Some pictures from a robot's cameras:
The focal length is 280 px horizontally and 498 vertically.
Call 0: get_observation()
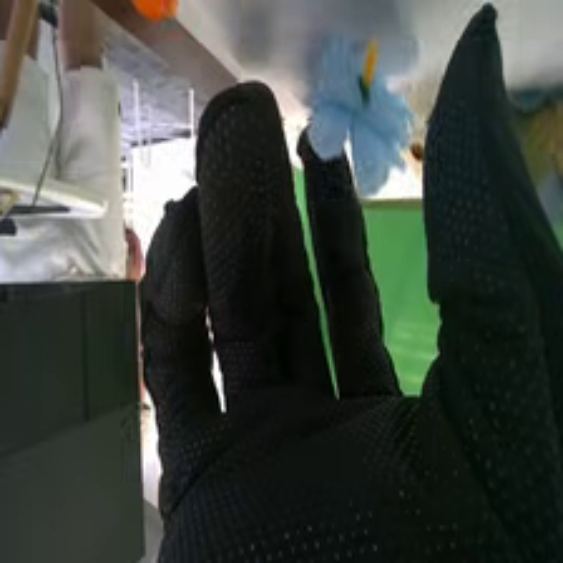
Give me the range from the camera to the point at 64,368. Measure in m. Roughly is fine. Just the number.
0.52

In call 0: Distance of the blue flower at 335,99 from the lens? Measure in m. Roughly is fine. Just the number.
0.11

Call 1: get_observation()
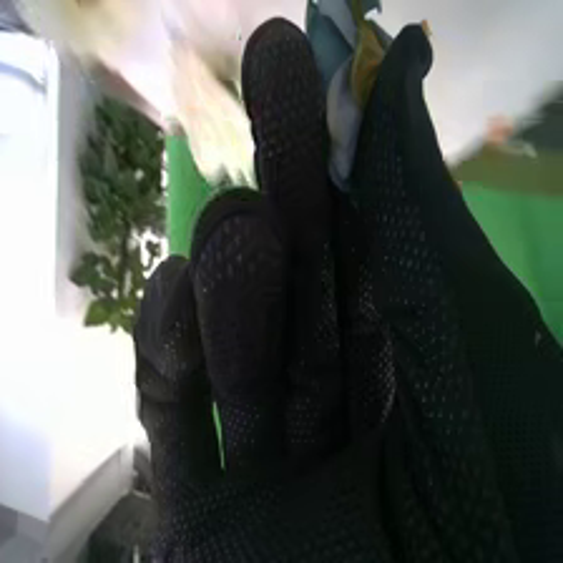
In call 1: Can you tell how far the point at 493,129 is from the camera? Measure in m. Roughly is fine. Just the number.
0.21

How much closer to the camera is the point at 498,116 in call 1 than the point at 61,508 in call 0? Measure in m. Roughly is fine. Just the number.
0.32

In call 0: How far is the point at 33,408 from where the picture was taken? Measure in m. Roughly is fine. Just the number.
0.48

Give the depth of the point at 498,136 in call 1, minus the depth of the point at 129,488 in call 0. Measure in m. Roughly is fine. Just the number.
-0.41

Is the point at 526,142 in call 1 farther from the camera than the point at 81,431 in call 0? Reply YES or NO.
NO

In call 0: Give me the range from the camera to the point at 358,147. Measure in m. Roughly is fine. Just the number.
0.11

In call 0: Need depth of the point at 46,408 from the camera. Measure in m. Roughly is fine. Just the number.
0.50

